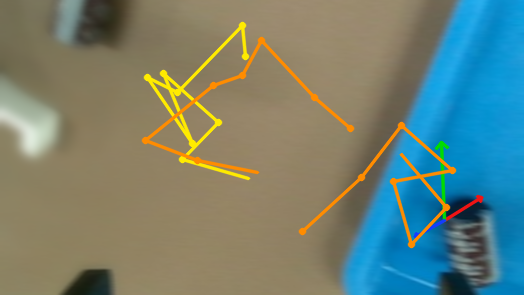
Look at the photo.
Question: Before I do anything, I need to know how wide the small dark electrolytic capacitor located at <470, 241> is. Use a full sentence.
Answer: Measured across, the small dark electrolytic capacitor located at <470, 241> comes to 1.1 inches.

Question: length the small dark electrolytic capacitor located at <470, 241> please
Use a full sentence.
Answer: Physically, the small dark electrolytic capacitor located at <470, 241> is about 2.1 inches in length.

